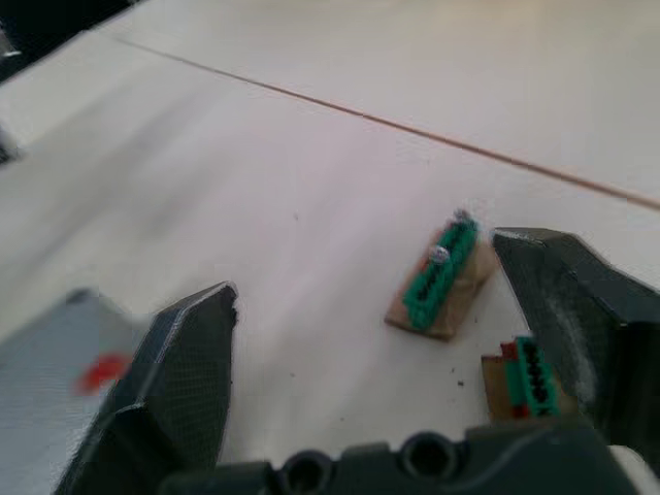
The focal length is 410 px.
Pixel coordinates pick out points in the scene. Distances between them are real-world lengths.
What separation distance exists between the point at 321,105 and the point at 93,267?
0.464 ft

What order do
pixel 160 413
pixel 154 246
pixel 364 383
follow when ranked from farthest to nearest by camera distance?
pixel 154 246, pixel 364 383, pixel 160 413

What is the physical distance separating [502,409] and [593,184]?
0.101 meters

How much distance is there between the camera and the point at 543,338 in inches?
3.25

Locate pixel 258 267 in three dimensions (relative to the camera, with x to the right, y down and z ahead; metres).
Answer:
(-0.029, 0.009, 0.160)

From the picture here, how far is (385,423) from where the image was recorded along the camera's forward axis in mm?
116

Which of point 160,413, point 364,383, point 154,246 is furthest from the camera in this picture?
point 154,246

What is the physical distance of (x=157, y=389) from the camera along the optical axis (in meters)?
0.066

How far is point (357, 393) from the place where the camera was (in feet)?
0.402

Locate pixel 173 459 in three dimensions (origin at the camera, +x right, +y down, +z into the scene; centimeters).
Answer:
(-2.6, 3.6, 6.7)

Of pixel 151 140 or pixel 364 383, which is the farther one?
pixel 151 140

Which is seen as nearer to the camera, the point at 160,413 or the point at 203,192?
the point at 160,413

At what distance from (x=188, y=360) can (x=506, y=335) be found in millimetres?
95

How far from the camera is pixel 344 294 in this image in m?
0.145

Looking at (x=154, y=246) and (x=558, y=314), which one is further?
(x=154, y=246)

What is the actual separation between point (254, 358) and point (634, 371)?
0.345ft

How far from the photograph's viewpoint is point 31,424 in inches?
3.42

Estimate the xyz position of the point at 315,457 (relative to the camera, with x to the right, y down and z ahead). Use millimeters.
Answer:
(-3, 32, 60)

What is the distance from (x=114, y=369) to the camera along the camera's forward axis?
9.9 cm

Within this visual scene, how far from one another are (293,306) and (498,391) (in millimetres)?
72

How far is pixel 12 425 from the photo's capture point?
87mm

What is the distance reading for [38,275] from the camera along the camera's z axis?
0.185 metres

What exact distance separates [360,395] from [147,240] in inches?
4.78
